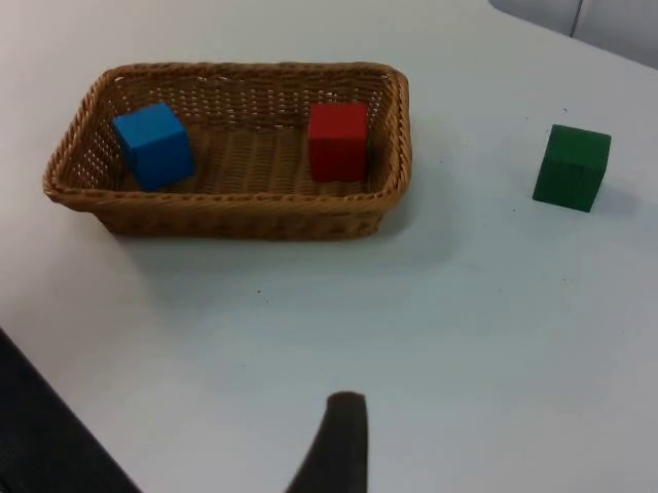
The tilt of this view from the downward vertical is 43 degrees.
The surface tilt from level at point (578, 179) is 89 degrees.
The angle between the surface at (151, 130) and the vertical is 89 degrees.
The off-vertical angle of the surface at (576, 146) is 90 degrees.
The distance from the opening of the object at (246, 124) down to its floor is 58 mm.
